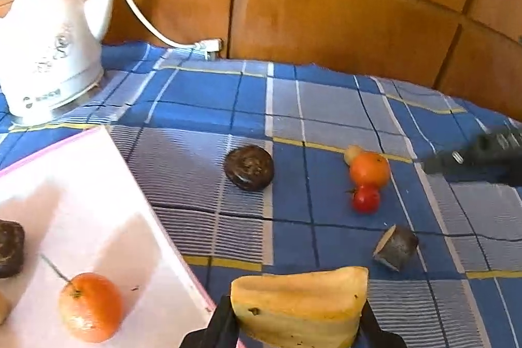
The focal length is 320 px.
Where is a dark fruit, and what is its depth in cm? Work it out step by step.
Location: (249, 167)
Endpoints: (226, 175), (273, 162)
Apparent size = sqrt((273 - 226)**2 + (175 - 162)**2) = 49 px
Real size ~ 4.2 cm
Distance from the camera = focal length * real size / apparent size = 320 * 4.2 / 49 = 27.4 cm
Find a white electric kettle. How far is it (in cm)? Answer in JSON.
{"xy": [48, 43], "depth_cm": 23.5}
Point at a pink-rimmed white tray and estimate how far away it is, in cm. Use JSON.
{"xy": [76, 199], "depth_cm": 22.5}
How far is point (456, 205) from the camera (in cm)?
31.8
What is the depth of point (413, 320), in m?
0.217
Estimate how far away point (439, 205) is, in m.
0.312
